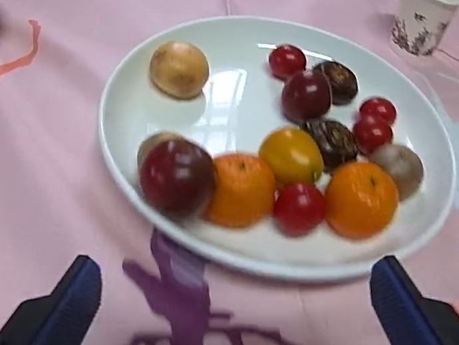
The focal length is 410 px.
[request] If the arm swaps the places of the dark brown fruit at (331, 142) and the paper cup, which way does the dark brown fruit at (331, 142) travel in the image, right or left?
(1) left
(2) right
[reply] (2)
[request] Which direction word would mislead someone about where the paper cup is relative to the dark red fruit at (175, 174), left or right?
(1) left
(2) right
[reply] (1)
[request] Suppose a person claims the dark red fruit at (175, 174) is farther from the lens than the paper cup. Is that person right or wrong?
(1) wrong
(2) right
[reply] (1)
